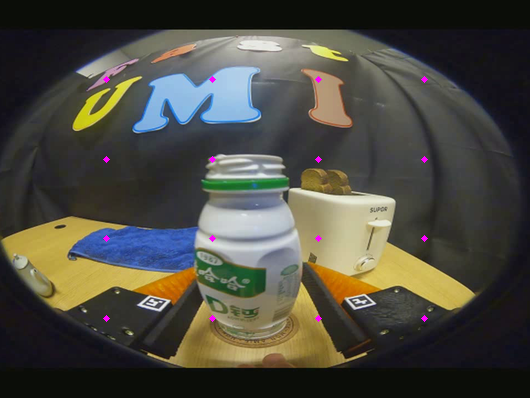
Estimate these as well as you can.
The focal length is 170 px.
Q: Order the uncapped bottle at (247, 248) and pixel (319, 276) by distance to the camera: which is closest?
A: The uncapped bottle at (247, 248).
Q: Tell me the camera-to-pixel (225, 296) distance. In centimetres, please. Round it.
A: About 8 cm.
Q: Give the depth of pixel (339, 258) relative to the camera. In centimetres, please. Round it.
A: About 20 cm.
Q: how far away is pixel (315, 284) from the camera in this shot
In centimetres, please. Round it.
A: About 10 cm.
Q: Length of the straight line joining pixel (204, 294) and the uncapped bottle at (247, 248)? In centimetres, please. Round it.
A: About 5 cm.
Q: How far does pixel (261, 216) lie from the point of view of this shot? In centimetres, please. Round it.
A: About 8 cm.
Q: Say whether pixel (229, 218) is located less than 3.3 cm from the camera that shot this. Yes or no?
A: No.
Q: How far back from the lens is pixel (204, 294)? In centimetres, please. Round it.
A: About 8 cm.
